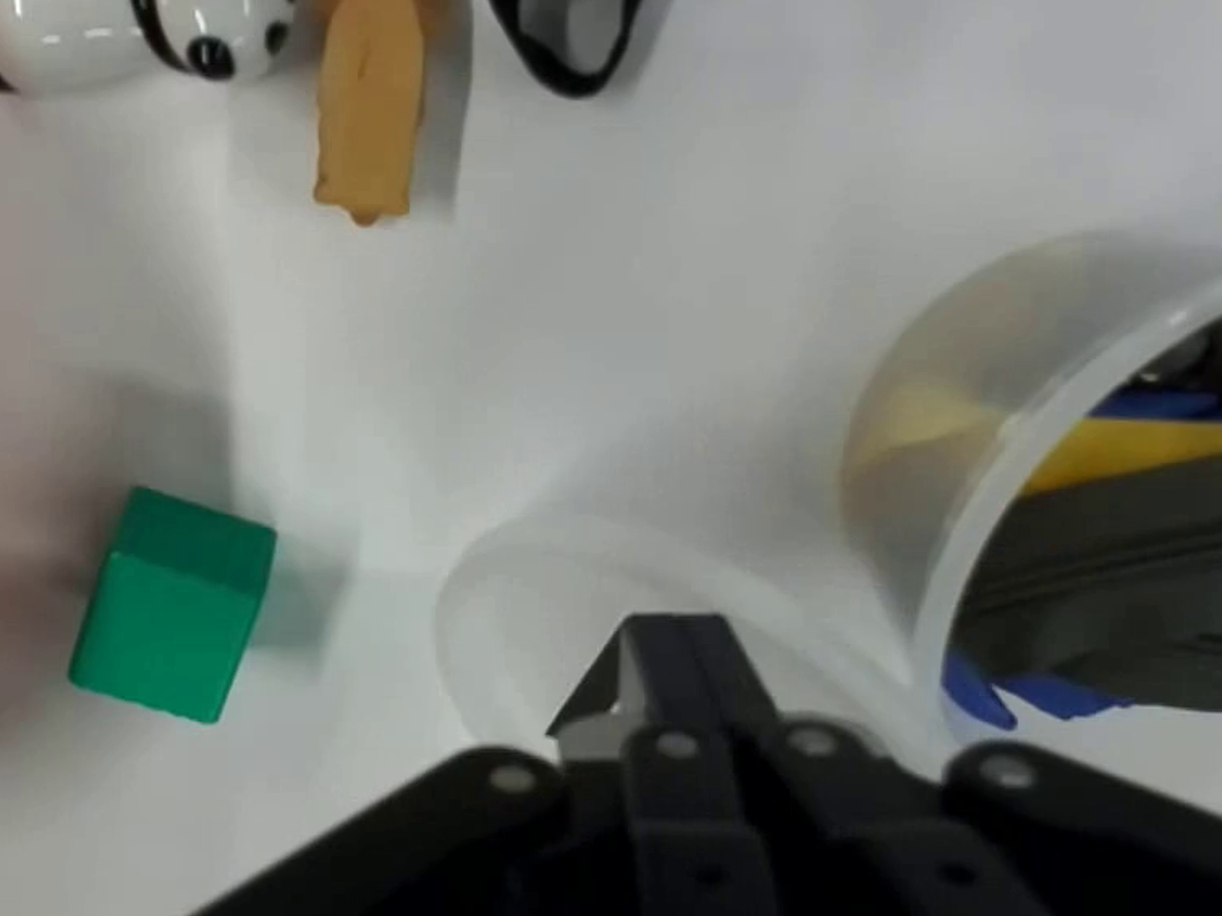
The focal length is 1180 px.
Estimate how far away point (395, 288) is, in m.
0.220
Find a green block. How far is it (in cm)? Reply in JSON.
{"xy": [191, 557], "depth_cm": 21.5}
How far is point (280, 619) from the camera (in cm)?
24.8
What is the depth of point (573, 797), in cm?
12.6
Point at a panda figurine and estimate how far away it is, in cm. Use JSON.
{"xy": [97, 12], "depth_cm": 18.6}
